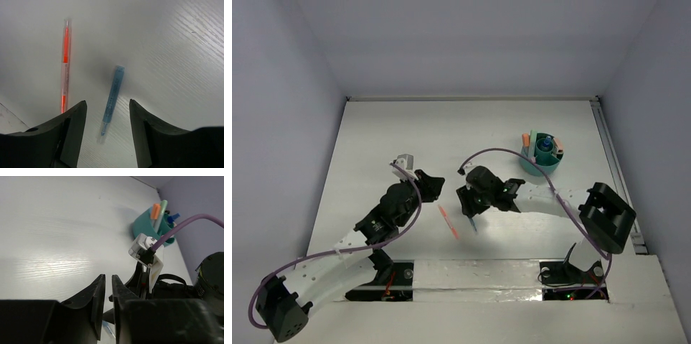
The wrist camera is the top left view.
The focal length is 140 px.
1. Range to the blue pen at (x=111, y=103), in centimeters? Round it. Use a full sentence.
Relative to the camera, the blue pen at (x=111, y=103) sits at a depth of 19 cm.
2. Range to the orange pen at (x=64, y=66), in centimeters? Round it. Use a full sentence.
Relative to the camera, the orange pen at (x=64, y=66) sits at a depth of 19 cm.
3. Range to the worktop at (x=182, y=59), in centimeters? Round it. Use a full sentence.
Relative to the camera, the worktop at (x=182, y=59) sits at a depth of 16 cm.
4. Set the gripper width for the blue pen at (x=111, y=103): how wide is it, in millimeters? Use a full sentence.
The real-world width of the blue pen at (x=111, y=103) is close to 12 mm.
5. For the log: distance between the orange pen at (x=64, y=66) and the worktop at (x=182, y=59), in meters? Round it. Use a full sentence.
From the orange pen at (x=64, y=66) to the worktop at (x=182, y=59) it is 0.15 m.
